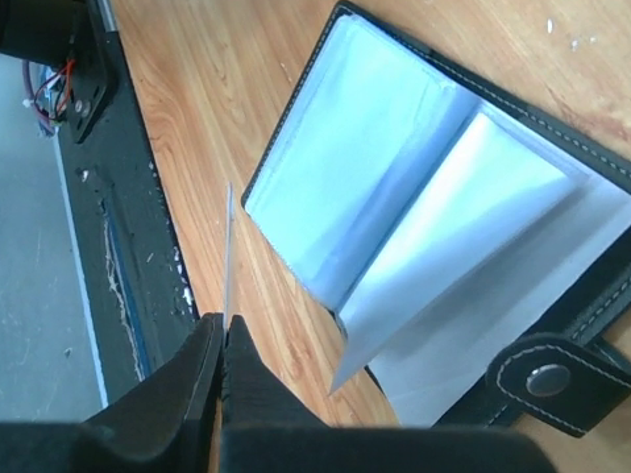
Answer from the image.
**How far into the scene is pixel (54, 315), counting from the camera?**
Somewhere near 45.3 cm.

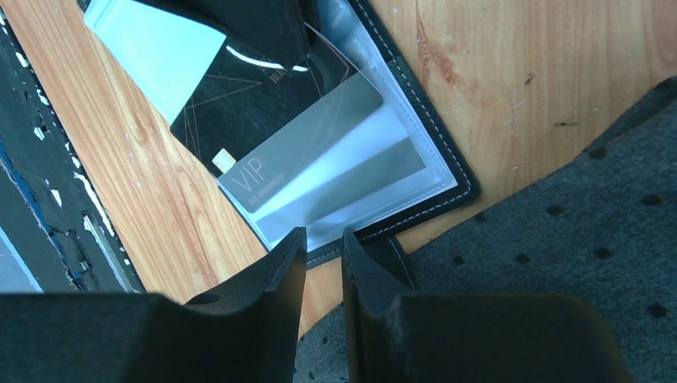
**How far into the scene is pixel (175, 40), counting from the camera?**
Somewhere near 13.2 cm.

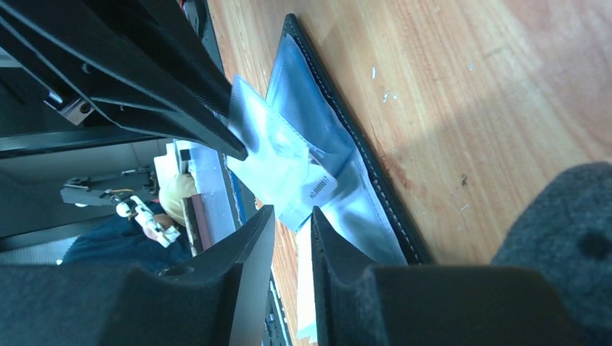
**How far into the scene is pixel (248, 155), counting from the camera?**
Somewhere near 16.1 cm.

